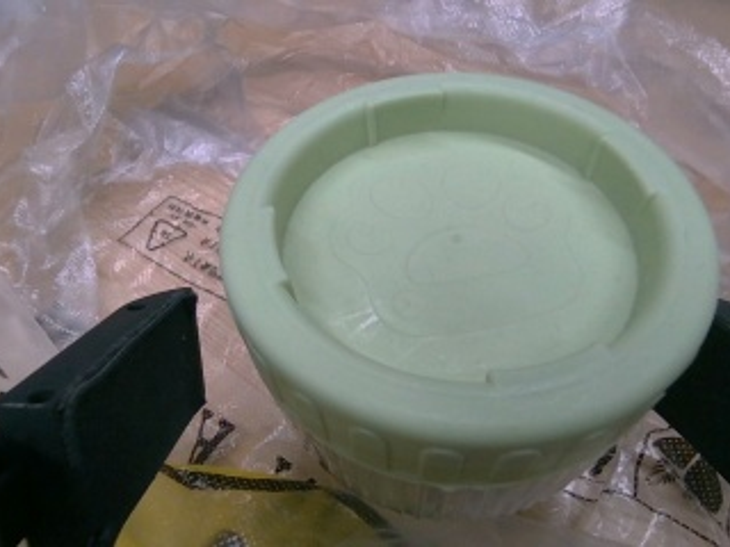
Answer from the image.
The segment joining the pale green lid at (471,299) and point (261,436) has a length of 79 millimeters.
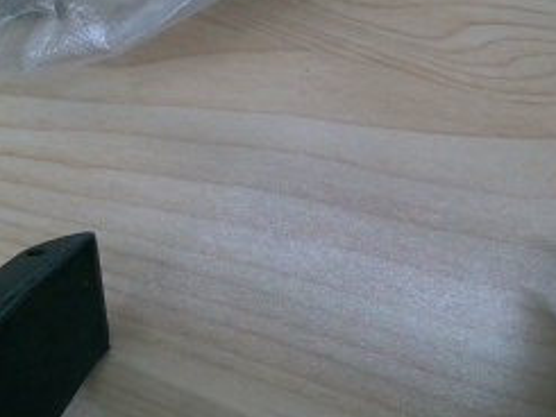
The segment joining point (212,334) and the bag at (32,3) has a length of 90 millimeters.
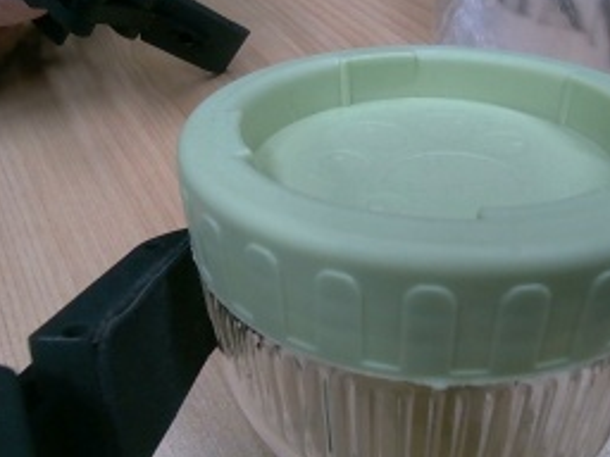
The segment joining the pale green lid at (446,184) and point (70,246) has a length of 150 millimeters.
